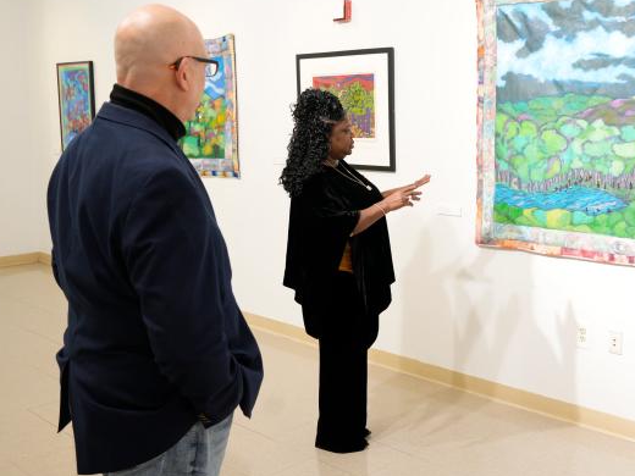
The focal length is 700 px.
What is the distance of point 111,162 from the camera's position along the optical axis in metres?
1.58

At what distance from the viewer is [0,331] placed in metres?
5.79

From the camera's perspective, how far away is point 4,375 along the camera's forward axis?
4.81 metres

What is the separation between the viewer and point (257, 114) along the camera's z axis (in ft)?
17.8

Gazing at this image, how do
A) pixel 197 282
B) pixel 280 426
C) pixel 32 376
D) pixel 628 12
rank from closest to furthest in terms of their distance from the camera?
pixel 197 282 → pixel 628 12 → pixel 280 426 → pixel 32 376

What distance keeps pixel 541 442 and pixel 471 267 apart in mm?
1044

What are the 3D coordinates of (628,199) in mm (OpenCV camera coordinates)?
(1499, -183, 3229)

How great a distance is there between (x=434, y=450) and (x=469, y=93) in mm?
1923

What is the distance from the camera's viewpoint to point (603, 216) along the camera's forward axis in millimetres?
3337

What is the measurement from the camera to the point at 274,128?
529 cm

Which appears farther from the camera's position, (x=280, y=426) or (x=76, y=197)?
(x=280, y=426)

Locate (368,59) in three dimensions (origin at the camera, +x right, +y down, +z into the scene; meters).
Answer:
(0.33, -1.14, 4.43)

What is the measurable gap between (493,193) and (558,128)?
54cm

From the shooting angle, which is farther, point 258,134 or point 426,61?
point 258,134

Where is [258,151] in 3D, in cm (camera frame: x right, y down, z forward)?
(-44, -66, 546)

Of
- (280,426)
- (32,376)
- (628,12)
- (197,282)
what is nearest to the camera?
(197,282)

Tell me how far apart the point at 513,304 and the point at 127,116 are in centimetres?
272

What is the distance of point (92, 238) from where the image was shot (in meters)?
1.63

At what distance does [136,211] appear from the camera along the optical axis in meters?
1.52

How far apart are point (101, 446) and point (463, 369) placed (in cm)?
284

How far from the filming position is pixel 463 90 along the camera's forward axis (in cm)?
389

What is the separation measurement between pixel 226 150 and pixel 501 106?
266cm
